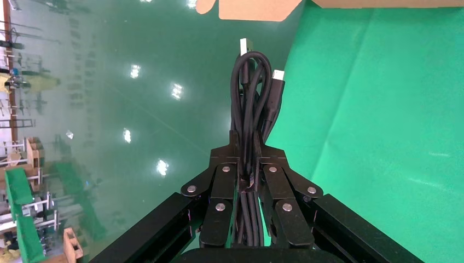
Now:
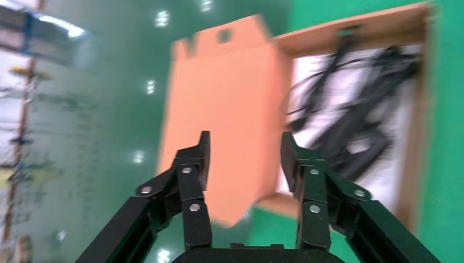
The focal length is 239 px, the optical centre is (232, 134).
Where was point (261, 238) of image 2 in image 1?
[302, 47]
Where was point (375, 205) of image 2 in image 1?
on the gripper
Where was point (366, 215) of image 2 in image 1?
on the gripper
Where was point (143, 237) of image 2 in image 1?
on the gripper
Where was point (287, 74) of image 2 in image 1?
out of view
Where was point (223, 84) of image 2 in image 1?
out of view
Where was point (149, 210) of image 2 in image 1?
on the gripper
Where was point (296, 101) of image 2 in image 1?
out of view
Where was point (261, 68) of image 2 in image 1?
out of view
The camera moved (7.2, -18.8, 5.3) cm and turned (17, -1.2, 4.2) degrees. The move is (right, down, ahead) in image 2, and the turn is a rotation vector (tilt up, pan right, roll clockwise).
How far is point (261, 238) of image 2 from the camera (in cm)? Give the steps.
In image 1: (302, 47)
Lens distortion: small
With the camera's turn undone = (302, 47) rotated by (-17, 1.2, -4.2) degrees = (299, 116)
Shift in y = 116 - 238 = -122 px
Pixels from centre = 116 - 134 = -18 px
Depth = (focal length · move down - pixels from centre · move ahead) / shift = (239 · (-18.8) - (-18) · 5.3) / (-122) = (-4493.2 - (-95.4)) / (-122) = -4397.8 / (-122) = 36.0 cm
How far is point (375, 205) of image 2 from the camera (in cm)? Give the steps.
In image 1: it moves with the camera, so can't triangulate
Depth by eye ≈ 9.8 cm
